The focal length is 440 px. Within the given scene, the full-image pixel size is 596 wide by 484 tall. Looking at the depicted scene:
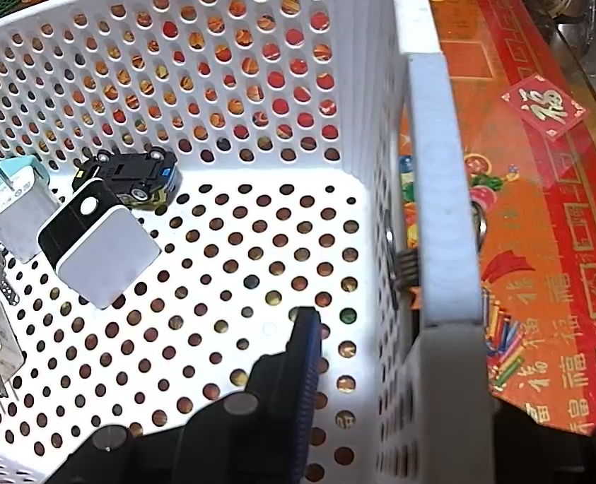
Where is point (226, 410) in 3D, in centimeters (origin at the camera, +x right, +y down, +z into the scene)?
(-1.5, 3.4, 8.3)

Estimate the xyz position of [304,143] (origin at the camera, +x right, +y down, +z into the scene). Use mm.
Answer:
(3, -51, 222)

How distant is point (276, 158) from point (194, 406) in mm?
132

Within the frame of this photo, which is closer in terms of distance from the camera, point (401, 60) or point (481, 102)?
point (401, 60)

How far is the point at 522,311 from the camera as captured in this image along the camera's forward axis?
188mm

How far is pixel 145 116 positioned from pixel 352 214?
0.123 metres

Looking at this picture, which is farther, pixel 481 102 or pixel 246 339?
pixel 481 102

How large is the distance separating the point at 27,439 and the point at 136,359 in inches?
3.25

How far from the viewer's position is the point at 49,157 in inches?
9.93

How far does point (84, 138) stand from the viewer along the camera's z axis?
0.236 metres

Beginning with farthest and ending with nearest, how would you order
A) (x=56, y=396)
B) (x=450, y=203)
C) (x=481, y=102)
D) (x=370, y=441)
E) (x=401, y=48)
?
(x=481, y=102), (x=56, y=396), (x=370, y=441), (x=401, y=48), (x=450, y=203)

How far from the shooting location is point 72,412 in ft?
0.596

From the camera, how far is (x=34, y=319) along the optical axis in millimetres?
210

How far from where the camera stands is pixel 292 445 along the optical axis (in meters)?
0.080

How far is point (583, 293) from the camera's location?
0.608ft

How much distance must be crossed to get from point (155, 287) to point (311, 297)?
7.9 cm

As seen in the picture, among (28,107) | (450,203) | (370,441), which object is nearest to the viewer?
(450,203)

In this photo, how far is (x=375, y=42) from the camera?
0.151 m

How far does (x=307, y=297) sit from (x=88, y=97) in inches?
6.33

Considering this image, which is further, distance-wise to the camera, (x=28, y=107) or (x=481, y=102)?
(x=481, y=102)

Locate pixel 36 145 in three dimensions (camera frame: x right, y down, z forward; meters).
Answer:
(-0.175, -0.058, 0.244)

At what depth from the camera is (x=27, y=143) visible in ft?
0.804

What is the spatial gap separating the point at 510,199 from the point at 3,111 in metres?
0.313
